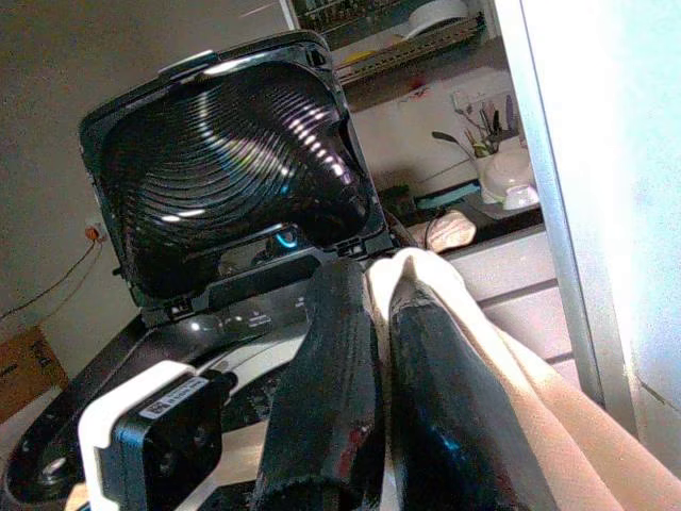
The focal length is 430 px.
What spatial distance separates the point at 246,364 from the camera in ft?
2.58

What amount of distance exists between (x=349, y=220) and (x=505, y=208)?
2.400ft

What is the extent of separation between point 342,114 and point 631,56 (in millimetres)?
535

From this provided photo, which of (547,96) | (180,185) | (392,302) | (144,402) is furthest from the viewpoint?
(180,185)

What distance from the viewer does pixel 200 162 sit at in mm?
698

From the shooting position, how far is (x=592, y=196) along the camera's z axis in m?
0.25

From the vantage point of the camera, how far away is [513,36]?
0.812 feet

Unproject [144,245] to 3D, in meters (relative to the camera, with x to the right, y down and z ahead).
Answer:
(-0.332, -0.009, 0.727)

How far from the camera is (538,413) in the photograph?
0.08 metres

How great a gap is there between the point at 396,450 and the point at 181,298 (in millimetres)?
742

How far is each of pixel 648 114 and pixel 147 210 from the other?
0.70 m

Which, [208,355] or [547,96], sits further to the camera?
[208,355]

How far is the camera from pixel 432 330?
0.231ft

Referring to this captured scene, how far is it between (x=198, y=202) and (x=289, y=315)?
247mm

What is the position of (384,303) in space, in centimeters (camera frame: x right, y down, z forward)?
(0.9, 1.1, 8.5)

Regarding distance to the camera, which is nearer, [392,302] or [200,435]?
[392,302]

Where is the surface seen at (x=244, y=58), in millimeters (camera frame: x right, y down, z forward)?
(-157, -313, 698)

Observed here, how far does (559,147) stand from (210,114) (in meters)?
0.58

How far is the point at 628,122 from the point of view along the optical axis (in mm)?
212

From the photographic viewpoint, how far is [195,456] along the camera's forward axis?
0.567 ft

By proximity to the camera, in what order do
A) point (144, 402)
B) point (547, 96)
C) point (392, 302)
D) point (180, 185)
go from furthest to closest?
point (180, 185)
point (547, 96)
point (144, 402)
point (392, 302)

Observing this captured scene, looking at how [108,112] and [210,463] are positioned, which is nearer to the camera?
[210,463]

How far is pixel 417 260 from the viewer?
0.338ft
